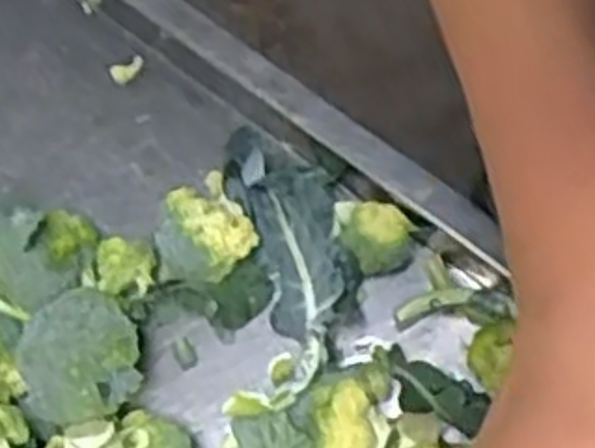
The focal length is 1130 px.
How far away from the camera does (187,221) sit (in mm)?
581

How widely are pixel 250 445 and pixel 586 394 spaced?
11.64 inches

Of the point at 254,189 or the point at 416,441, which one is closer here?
the point at 416,441

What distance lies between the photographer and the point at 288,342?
601 millimetres

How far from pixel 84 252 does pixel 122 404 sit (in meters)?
0.09

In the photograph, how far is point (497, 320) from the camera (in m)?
0.57

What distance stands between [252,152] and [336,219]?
2.26 inches

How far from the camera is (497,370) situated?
553mm

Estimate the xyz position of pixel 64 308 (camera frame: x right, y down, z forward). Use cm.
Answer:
(-11.4, 4.2, 55.6)

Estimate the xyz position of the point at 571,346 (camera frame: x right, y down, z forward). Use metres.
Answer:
(0.065, 0.029, 0.266)

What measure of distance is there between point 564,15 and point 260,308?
1.085 ft

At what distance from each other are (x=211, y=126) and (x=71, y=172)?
83mm

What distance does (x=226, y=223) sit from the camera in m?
0.59

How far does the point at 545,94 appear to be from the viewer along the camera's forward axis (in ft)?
1.01

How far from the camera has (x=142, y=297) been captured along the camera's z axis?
1.954 feet

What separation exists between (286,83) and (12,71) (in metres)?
0.17

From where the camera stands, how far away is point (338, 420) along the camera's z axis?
538mm

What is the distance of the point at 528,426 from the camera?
26.0 centimetres

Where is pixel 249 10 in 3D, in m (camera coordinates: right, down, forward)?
(-0.065, -0.288, 1.546)
